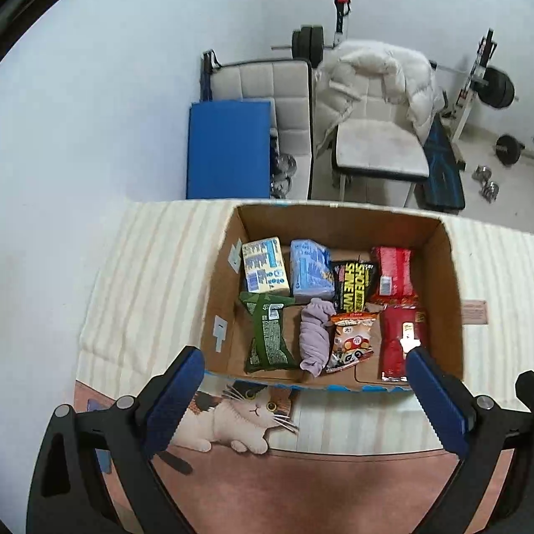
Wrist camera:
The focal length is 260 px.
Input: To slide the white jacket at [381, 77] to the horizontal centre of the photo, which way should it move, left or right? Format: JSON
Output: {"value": "left"}
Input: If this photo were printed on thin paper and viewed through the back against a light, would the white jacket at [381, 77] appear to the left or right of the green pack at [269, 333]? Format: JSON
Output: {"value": "left"}
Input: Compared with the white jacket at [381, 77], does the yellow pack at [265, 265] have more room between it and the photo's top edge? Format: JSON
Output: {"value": "yes"}
